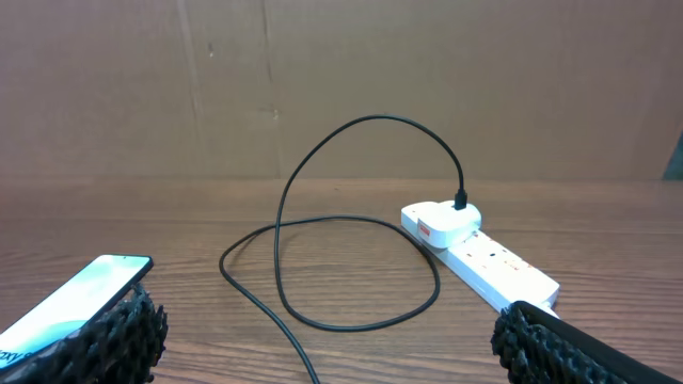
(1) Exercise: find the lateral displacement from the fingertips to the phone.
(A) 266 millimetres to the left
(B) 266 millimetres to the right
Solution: A
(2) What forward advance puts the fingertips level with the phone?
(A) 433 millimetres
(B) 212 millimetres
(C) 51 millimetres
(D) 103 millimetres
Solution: B
